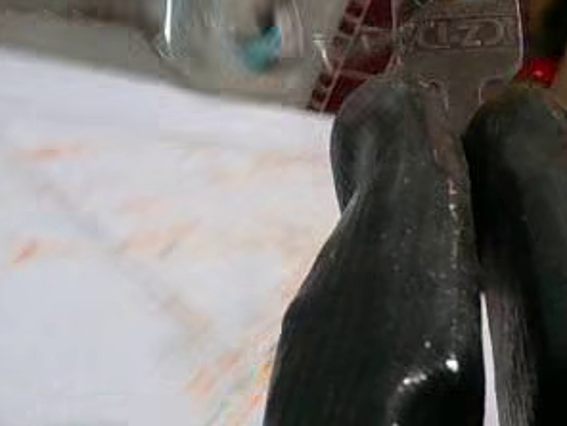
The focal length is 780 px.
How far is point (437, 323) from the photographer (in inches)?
2.39

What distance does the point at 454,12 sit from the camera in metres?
0.106

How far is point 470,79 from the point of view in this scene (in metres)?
0.102

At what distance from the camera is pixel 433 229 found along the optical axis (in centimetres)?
6.6

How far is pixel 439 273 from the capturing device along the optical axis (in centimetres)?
6.3

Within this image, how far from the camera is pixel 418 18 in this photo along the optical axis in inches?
4.22
